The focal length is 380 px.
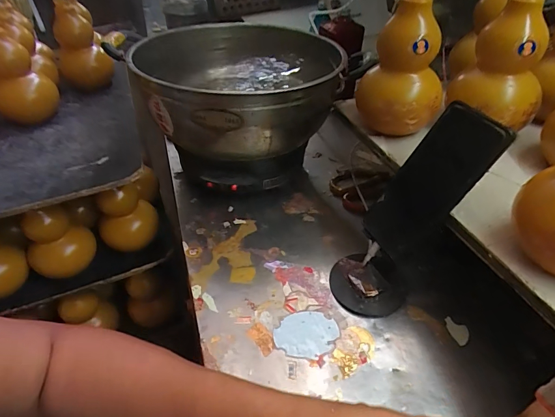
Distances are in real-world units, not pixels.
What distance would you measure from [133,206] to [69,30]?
0.34 meters

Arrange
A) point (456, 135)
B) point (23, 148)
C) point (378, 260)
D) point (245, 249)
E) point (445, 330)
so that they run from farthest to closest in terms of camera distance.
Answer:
1. point (23, 148)
2. point (245, 249)
3. point (378, 260)
4. point (445, 330)
5. point (456, 135)

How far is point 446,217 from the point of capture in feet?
1.21

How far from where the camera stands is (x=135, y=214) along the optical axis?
65.2 cm

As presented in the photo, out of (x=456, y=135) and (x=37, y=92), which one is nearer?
(x=456, y=135)

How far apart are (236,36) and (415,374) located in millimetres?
569

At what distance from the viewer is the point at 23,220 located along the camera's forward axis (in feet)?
1.86

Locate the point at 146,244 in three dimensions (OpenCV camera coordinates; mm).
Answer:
(-233, 63, 671)

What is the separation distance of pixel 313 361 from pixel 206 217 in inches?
10.22

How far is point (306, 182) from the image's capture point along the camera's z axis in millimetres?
620

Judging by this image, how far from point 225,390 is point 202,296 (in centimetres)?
18.9

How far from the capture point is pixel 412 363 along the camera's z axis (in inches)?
15.37

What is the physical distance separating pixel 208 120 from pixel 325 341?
0.979 feet

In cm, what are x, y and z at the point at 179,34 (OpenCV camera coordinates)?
(-14.6, -25.9, 56.1)

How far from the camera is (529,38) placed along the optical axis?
393mm

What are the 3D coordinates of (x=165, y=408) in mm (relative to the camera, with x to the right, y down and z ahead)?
(-84, 151, 283)

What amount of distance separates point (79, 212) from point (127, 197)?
0.13 meters

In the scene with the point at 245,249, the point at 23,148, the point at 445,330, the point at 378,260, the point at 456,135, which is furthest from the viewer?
the point at 23,148

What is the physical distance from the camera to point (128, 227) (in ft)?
2.10

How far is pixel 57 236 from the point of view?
597mm

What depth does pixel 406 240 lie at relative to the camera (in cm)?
39.0

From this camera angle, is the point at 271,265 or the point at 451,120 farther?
the point at 271,265

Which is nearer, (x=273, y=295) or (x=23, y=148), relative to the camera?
(x=273, y=295)
